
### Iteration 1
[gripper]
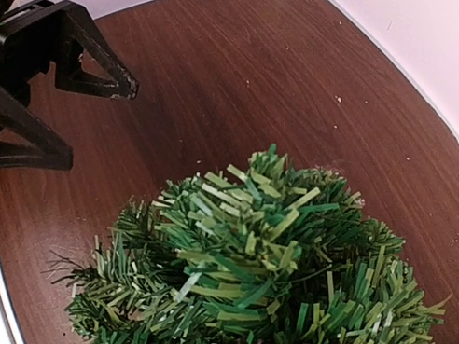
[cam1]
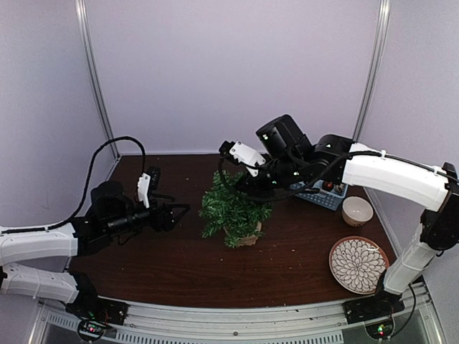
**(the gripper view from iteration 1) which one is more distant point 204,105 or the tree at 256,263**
point 204,105


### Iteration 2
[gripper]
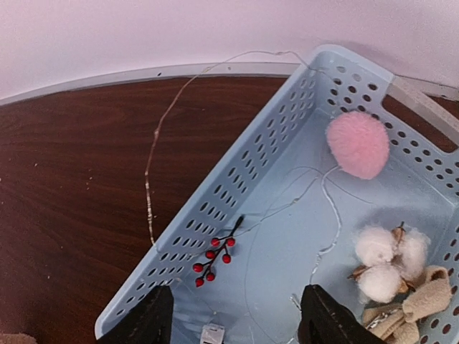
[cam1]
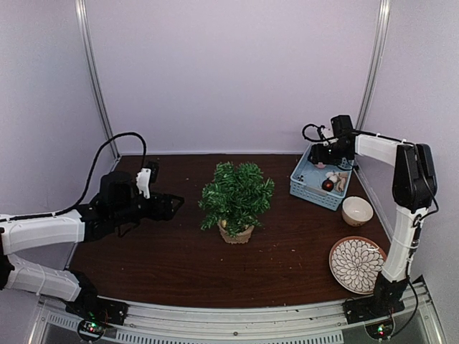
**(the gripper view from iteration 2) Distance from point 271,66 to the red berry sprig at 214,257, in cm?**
22.4 centimetres

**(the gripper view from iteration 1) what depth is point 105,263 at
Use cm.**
14.7 centimetres

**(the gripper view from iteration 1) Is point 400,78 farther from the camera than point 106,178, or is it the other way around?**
point 400,78

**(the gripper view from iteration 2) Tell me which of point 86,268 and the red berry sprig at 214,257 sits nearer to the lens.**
the red berry sprig at 214,257

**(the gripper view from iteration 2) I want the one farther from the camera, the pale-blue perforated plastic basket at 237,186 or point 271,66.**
point 271,66

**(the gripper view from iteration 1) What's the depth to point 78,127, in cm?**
40.4 centimetres

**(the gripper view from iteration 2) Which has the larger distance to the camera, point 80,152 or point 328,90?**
point 80,152

